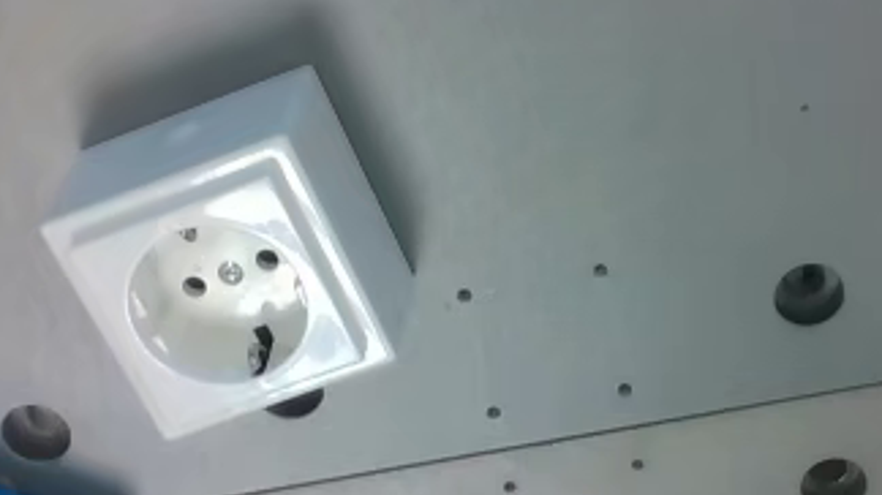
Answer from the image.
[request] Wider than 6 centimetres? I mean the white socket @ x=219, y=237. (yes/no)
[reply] Yes.
